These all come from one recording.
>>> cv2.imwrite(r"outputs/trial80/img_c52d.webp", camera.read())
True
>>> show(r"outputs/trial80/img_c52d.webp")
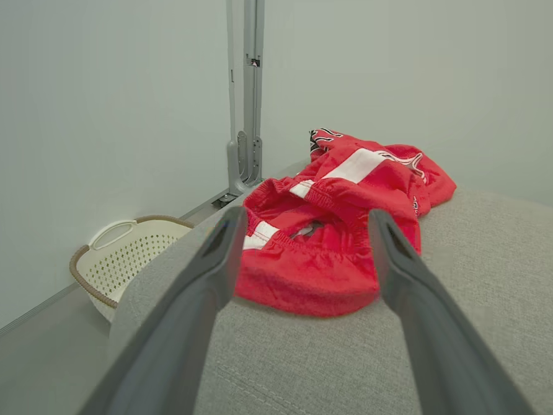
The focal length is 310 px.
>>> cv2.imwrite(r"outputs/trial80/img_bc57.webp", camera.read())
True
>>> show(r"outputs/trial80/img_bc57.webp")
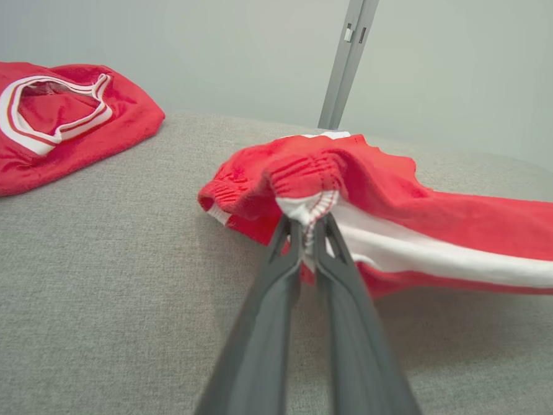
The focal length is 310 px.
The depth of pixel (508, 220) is 5.7 inches.
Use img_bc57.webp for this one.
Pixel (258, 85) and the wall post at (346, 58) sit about 8.5 inches from each other.
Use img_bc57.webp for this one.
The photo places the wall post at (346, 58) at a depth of 27.1 inches.
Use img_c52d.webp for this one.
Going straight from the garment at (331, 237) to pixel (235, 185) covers 28.7 inches.
